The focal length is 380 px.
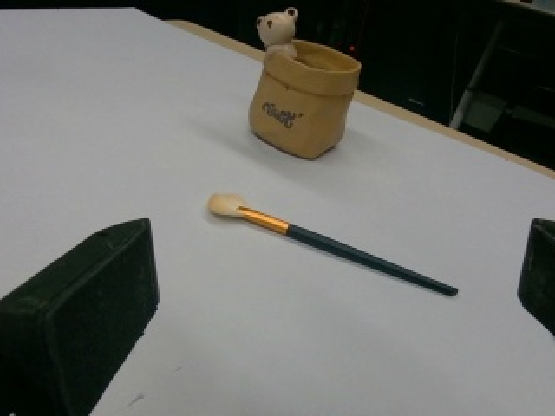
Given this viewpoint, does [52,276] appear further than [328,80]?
No

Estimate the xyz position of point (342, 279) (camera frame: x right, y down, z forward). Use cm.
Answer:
(3.8, 4.2, 21.7)

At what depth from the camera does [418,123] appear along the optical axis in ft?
1.55

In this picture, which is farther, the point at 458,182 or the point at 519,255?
the point at 458,182

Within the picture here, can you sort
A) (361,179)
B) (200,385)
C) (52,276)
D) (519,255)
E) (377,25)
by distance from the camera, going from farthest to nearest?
(377,25) > (361,179) > (519,255) > (200,385) > (52,276)

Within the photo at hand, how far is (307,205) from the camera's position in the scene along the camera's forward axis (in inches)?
10.61

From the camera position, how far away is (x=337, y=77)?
0.28m

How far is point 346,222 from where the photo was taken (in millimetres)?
260

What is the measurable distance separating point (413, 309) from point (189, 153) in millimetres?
200

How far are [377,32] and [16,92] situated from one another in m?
1.87

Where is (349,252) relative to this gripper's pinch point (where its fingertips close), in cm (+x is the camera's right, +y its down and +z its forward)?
(2.7, 2.1, 11.7)

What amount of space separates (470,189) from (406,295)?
15.7 centimetres

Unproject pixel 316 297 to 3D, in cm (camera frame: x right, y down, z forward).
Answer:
(2.2, 4.9, 20.4)

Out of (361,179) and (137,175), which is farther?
(361,179)

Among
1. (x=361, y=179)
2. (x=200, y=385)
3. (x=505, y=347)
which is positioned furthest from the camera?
(x=361, y=179)

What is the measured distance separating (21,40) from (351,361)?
1.585 ft

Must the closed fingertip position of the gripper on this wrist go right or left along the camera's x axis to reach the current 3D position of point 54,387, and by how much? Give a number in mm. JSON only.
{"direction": "left", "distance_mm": 48}

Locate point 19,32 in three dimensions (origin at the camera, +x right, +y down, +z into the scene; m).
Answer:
(-0.295, -0.203, 0.453)

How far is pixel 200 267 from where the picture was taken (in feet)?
0.69

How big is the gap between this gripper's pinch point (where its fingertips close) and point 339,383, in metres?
0.09

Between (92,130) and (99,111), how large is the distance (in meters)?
0.03

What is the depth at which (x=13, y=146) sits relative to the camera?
27.5 centimetres

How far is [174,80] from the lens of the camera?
41.4 cm

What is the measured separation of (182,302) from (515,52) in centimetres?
154.8

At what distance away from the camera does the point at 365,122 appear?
1.315 feet

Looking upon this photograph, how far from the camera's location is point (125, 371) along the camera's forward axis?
161 millimetres

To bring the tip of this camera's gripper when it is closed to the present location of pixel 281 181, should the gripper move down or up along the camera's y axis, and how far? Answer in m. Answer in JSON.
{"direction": "up", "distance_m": 0.027}
